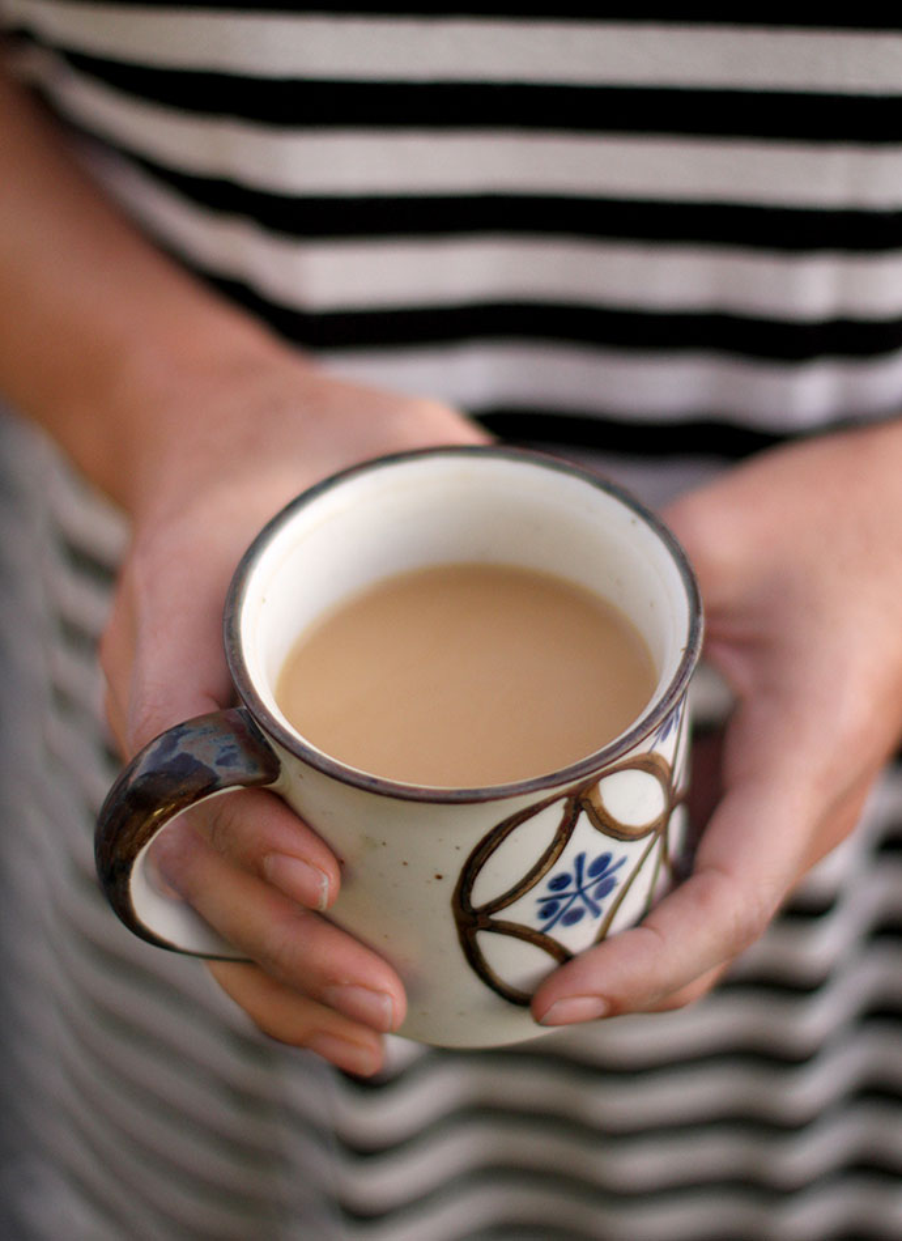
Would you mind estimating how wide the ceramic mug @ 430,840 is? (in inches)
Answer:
3.3 inches
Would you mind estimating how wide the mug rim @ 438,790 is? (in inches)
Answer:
3.1 inches
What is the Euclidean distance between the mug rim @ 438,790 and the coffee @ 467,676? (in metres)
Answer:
0.069 metres
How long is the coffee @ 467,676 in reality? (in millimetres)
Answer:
75 millimetres
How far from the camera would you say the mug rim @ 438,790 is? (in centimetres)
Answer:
28.9 centimetres
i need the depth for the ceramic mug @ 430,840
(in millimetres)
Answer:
295 millimetres
